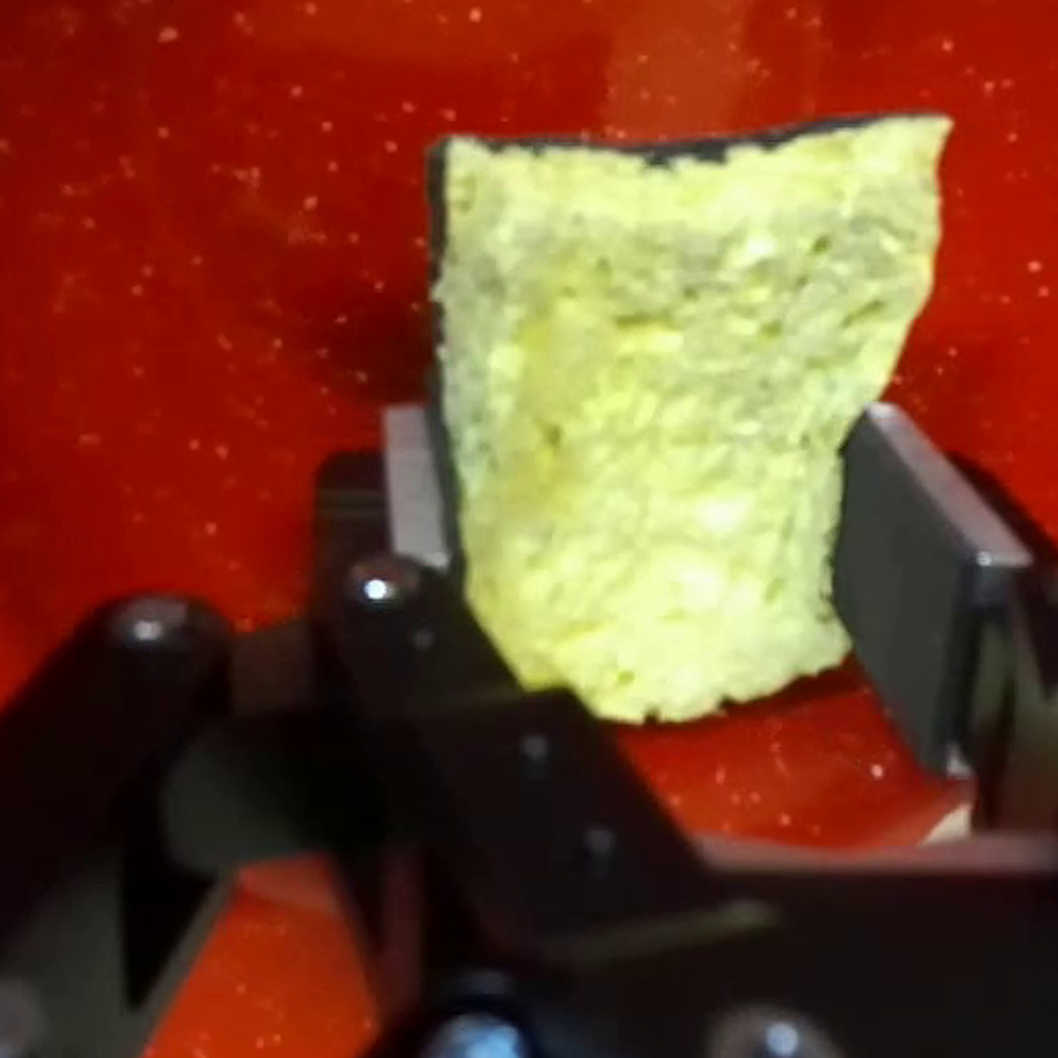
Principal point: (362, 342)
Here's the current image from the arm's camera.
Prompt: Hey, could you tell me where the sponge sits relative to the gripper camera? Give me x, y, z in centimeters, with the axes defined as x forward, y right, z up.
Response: [15.1, 3.3, 0.5]

